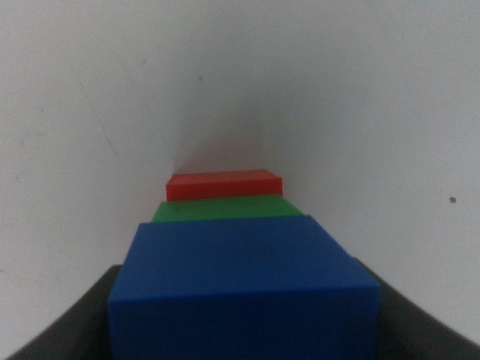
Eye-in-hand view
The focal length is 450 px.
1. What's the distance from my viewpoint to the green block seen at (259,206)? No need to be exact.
approx. 19 cm
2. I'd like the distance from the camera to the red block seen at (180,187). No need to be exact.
approx. 21 cm
